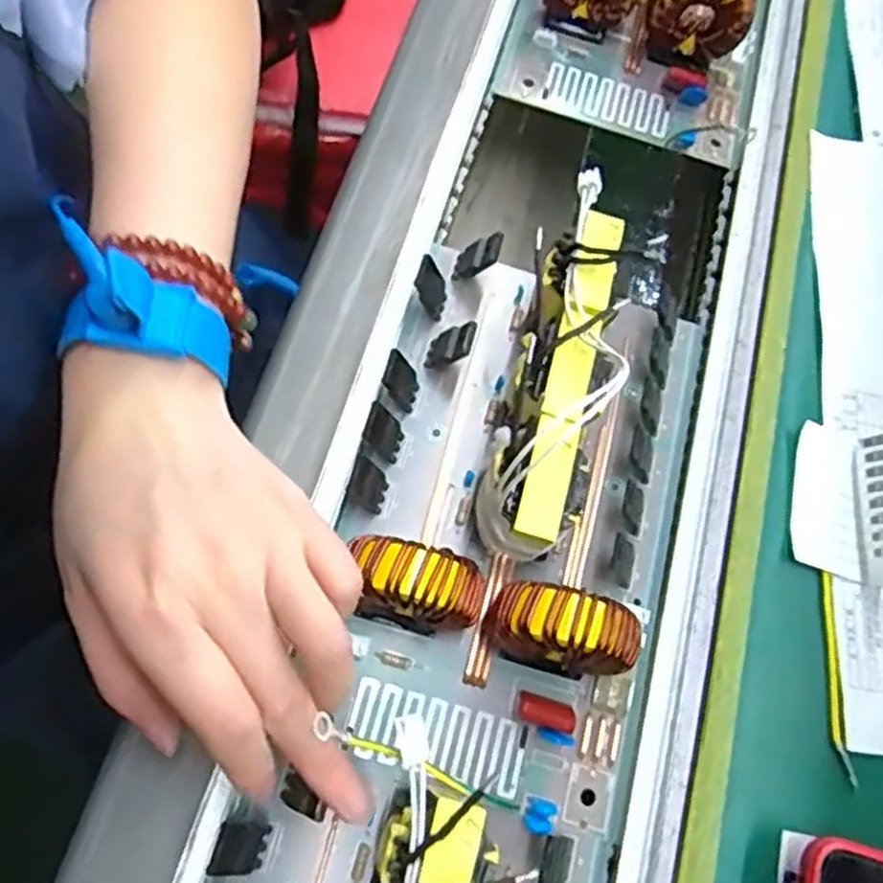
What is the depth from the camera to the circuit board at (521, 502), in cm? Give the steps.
Opposite edges: (602, 172), (484, 820)
True span parallel to the image plane ~ 25.5 cm
Span in pixels = sqrt((602 - 484)**2 + (820 - 172)**2) = 659 px
Focal length ~ 760 px
Depth = focal length * true span / span in pixels = 760 * 25.5 / 659 = 29.4 cm
